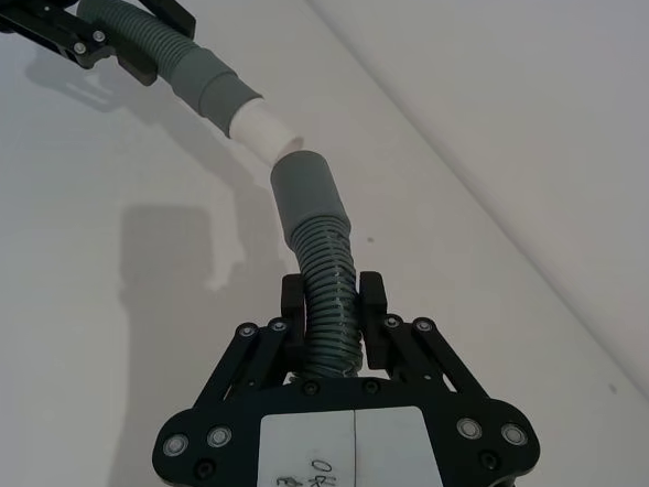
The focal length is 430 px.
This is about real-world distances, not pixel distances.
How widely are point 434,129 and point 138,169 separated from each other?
31.2 cm

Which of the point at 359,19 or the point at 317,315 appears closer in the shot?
the point at 317,315

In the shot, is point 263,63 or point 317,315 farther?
point 263,63

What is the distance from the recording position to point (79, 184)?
25.8 cm

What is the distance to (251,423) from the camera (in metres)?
0.10

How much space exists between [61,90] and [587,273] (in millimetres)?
477

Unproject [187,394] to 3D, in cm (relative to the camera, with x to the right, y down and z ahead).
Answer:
(-7.3, 8.1, 23.2)

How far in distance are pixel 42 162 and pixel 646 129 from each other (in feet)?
1.43

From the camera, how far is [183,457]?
0.10 meters

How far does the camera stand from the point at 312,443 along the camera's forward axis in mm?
99

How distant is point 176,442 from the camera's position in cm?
10.2

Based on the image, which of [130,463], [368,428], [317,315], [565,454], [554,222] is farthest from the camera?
[554,222]

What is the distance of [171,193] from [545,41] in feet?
1.07

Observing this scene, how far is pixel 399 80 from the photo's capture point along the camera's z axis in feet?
1.53

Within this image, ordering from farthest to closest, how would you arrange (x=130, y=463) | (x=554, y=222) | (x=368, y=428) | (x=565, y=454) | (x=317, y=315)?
1. (x=554, y=222)
2. (x=565, y=454)
3. (x=130, y=463)
4. (x=317, y=315)
5. (x=368, y=428)

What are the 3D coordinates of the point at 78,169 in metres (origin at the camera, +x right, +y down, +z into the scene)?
(-0.151, -0.046, 0.261)

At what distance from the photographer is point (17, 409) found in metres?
0.20

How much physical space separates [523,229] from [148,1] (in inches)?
15.49

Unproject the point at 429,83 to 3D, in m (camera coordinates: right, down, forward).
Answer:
(0.109, -0.167, 0.449)

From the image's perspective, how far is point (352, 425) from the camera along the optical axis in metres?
0.10

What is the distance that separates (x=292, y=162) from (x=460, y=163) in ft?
1.07

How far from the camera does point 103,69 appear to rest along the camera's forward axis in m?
0.30

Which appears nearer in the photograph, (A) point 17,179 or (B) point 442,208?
(A) point 17,179
